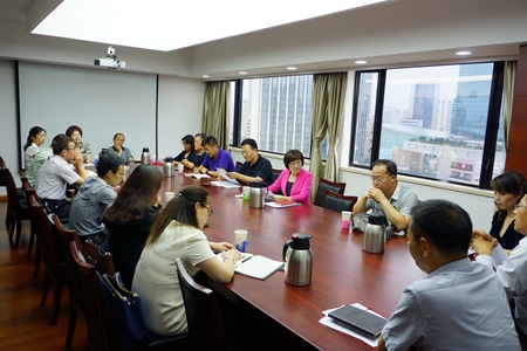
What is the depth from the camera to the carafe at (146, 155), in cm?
603.9
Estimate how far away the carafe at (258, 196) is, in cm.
368.3
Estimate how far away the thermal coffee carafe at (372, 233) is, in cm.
259.9
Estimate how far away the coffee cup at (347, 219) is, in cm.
305.5
